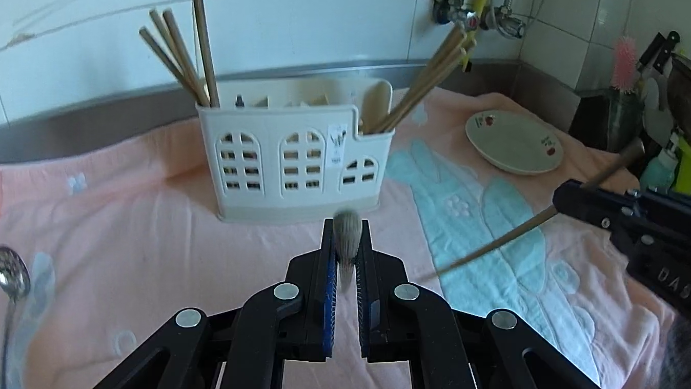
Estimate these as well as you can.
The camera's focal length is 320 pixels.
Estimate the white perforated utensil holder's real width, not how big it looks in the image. Around 7.3 inches.
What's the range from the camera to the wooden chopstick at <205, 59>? Around 9.2 inches.
